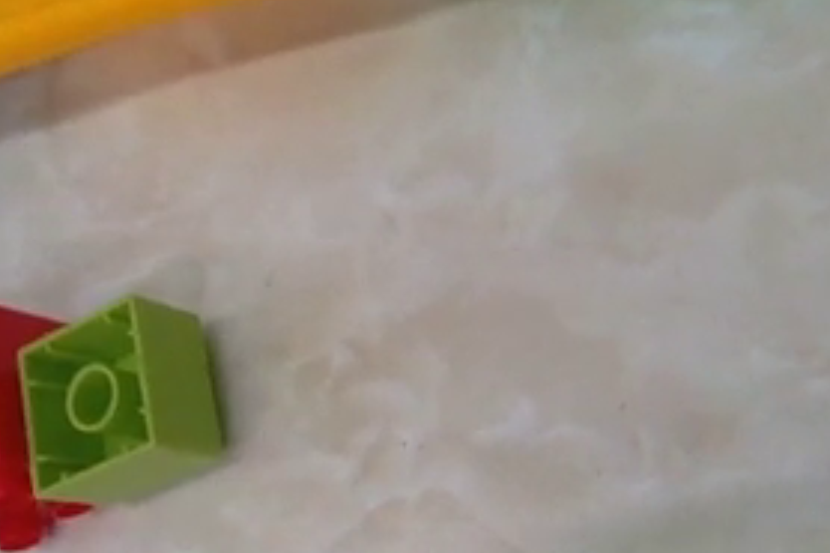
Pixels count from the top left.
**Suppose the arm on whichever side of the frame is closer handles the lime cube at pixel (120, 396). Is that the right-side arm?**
No.

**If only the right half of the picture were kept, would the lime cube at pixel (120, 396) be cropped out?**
Yes.

